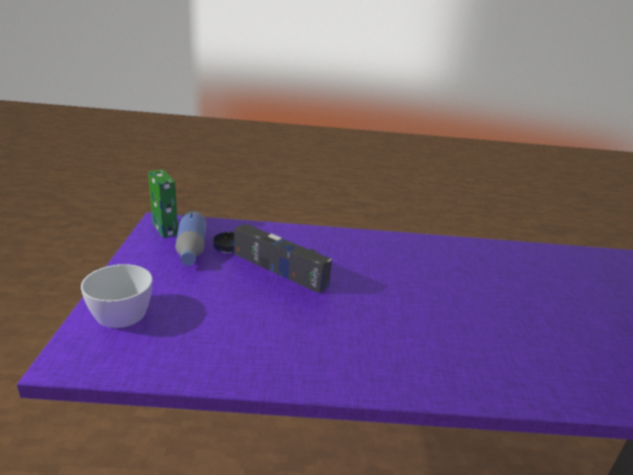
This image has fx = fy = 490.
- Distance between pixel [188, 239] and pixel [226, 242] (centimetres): 11.7 centimeters
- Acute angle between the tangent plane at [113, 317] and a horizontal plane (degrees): 75 degrees
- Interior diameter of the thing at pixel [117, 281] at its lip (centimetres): 10.8 centimeters
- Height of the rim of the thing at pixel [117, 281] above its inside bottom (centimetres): 6.1 centimeters
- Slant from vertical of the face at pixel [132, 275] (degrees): 9 degrees
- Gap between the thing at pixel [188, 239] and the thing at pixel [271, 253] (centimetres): 6.4 centimeters
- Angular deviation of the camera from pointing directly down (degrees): 62 degrees
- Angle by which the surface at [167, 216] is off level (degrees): 90 degrees
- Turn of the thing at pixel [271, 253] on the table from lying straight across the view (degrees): 35 degrees
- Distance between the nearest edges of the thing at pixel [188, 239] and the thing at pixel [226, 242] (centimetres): 1.8 centimeters
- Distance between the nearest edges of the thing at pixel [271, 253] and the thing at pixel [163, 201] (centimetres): 15.6 centimeters
